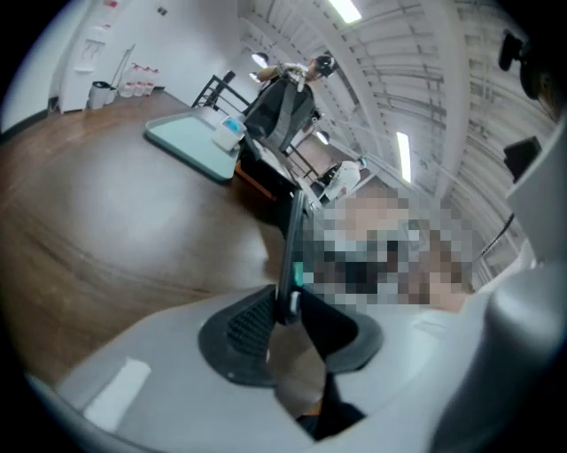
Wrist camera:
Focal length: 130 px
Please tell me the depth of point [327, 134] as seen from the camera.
369.5 centimeters
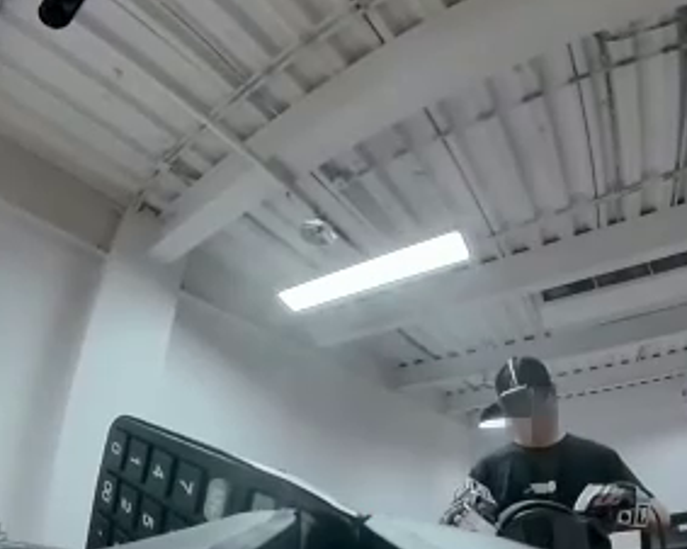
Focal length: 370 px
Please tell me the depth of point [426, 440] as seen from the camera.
484.0 centimeters
